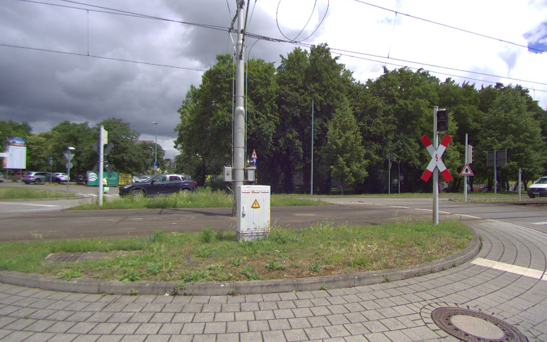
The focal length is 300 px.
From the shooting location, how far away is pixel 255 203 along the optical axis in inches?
224

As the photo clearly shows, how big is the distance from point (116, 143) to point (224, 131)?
2102cm

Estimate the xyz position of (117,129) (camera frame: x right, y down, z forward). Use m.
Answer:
(-21.57, -5.50, 41.94)

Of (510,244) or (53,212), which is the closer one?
(510,244)

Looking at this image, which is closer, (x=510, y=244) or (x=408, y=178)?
(x=510, y=244)

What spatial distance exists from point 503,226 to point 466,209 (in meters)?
4.94

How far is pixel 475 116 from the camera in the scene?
38.0 meters

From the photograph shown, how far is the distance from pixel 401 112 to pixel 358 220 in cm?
3615

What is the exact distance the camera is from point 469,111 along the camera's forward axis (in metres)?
38.3

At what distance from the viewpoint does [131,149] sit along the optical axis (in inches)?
1666

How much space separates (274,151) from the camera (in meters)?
31.7

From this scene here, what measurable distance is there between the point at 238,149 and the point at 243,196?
4.77 meters

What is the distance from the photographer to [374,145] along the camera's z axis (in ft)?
104

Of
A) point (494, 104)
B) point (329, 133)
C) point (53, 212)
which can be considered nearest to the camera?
point (53, 212)

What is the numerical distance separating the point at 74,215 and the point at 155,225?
3.57 metres

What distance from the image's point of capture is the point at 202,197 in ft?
47.4

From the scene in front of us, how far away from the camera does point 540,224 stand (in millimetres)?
9141

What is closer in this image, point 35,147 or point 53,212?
point 53,212

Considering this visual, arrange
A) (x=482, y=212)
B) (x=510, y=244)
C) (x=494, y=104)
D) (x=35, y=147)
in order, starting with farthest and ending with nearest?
(x=35, y=147)
(x=494, y=104)
(x=482, y=212)
(x=510, y=244)

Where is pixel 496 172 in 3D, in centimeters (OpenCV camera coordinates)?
(2351, 18, 3140)

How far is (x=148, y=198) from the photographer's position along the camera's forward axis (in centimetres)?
1418

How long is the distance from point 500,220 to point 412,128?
30124mm

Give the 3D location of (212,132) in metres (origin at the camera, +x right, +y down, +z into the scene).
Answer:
(-5.80, -3.50, 28.59)
